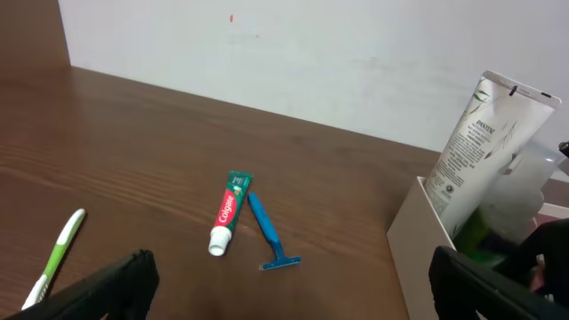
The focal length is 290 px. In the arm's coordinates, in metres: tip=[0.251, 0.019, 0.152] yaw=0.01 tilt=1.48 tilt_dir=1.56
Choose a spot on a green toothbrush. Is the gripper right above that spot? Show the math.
Green toothbrush: pixel (69, 229)
Going straight down, the gripper lands: below the image
Offset right in the image ≈ -0.179 m
Offset up in the image ≈ 0.136 m
Image right, in the arm's axes = (cos(yaw), sin(yaw)) = (cos(0.01), sin(0.01)) = (1.000, 0.010)
Image up, in the arm's axes = (-sin(yaw), cos(yaw)) = (-0.010, 1.000)
Move = offset right × image right + offset up × image up = -0.179 × (1.000, 0.010) + 0.136 × (-0.010, 1.000) = (-0.180, 0.134) m
Target = tip + move = (0.251, 0.019) + (-0.180, 0.134) = (0.071, 0.153) m
Length of the move = √((-0.180)² + 0.134²) = 0.224 m
Lined up (within 0.02 m)? 0.224 ≥ 0.02, so no
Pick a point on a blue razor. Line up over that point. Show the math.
Blue razor: pixel (283, 260)
Going straight down, the gripper lands: below the image
Offset right in the image ≈ 0.030 m
Offset up in the image ≈ 0.134 m
Image right, in the arm's axes = (cos(yaw), sin(yaw)) = (cos(0.01), sin(0.01)) = (1.000, 0.010)
Image up, in the arm's axes = (-sin(yaw), cos(yaw)) = (-0.010, 1.000)
Move = offset right × image right + offset up × image up = 0.030 × (1.000, 0.010) + 0.134 × (-0.010, 1.000) = (0.029, 0.134) m
Target = tip + move = (0.251, 0.019) + (0.029, 0.134) = (0.280, 0.153) m
Length of the move = √(0.029² + 0.134²) = 0.137 m
Already lined up (within 0.02 m)? 0.137 ≥ 0.02, so no
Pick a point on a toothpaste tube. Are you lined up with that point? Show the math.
Toothpaste tube: pixel (240, 178)
Going straight down, the gripper lands: below the image
Offset right in the image ≈ -0.030 m
Offset up in the image ≈ 0.255 m
Image right, in the arm's axes = (cos(yaw), sin(yaw)) = (cos(0.01), sin(0.01)) = (1.000, 0.010)
Image up, in the arm's axes = (-sin(yaw), cos(yaw)) = (-0.010, 1.000)
Move = offset right × image right + offset up × image up = -0.030 × (1.000, 0.010) + 0.255 × (-0.010, 1.000) = (-0.033, 0.255) m
Target = tip + move = (0.251, 0.019) + (-0.033, 0.255) = (0.218, 0.274) m
Length of the move = √((-0.033)² + 0.255²) = 0.257 m
Lined up (within 0.02 m)? 0.257 ≥ 0.02, so no
